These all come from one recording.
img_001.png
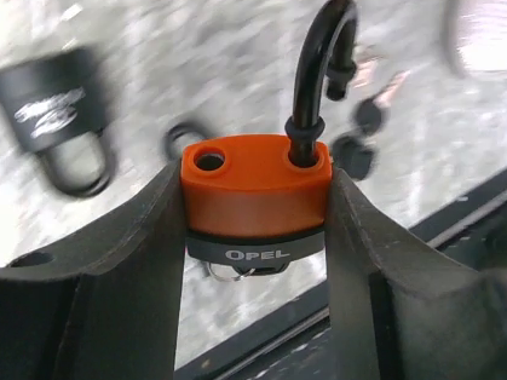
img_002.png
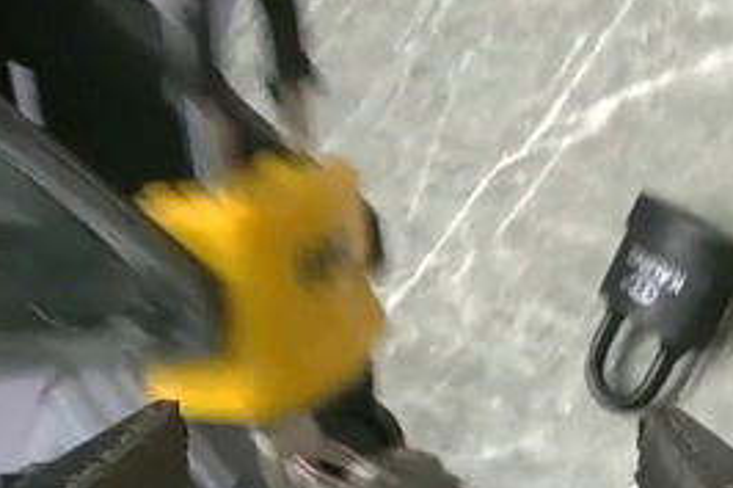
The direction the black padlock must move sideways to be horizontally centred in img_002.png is left.
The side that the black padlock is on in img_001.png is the left.
